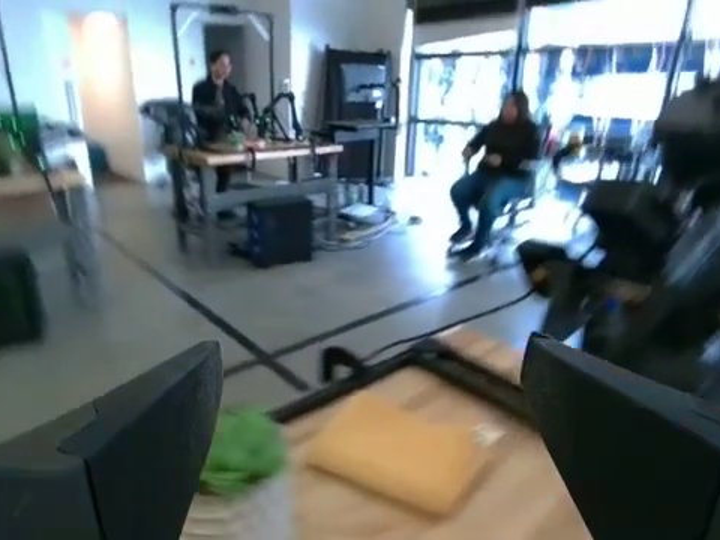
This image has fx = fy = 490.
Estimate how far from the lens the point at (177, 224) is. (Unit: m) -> 4.23
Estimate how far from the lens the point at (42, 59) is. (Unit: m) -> 3.60
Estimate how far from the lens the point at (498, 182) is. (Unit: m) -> 3.91
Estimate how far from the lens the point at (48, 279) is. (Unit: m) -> 3.27
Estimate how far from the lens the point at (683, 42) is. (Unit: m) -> 3.92
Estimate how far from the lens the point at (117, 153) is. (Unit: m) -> 4.49
